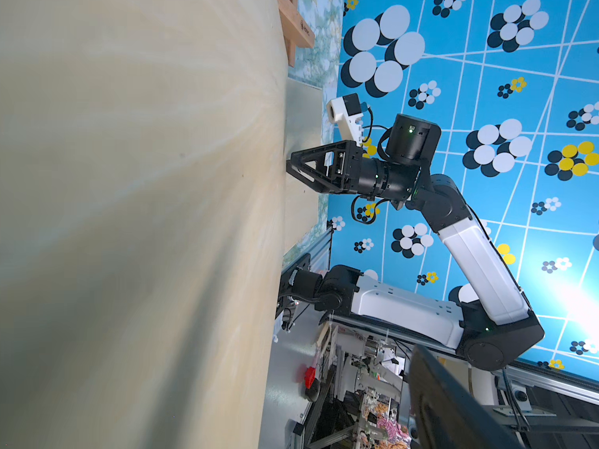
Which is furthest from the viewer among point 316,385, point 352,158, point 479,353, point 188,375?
point 316,385

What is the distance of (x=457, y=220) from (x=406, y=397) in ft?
3.497

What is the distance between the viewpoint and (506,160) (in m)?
0.659

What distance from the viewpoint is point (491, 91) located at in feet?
2.108

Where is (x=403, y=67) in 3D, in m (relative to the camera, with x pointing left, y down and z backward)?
(-0.288, -0.409, -0.711)

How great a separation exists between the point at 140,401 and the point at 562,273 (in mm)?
897

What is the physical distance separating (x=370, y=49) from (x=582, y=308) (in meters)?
0.833

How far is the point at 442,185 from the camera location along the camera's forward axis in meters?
0.385

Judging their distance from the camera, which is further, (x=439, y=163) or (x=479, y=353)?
(x=439, y=163)

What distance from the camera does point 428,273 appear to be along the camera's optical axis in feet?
2.628

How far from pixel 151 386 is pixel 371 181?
1.123ft

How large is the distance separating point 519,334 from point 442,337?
0.355 feet

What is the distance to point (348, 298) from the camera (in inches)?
20.65

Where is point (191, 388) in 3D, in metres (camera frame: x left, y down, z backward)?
(0.034, 0.048, -0.086)

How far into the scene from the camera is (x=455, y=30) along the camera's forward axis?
0.647m

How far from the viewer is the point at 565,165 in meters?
0.612

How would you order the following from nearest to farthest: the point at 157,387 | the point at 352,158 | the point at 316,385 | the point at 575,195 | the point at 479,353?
the point at 157,387 < the point at 352,158 < the point at 479,353 < the point at 575,195 < the point at 316,385

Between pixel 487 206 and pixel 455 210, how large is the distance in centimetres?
41.9

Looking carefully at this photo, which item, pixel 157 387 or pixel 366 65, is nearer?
pixel 157 387

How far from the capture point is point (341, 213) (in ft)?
2.878

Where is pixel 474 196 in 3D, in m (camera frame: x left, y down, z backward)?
(-0.471, -0.071, -0.704)

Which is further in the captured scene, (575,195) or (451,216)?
(575,195)

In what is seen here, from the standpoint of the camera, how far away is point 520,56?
60.6 centimetres
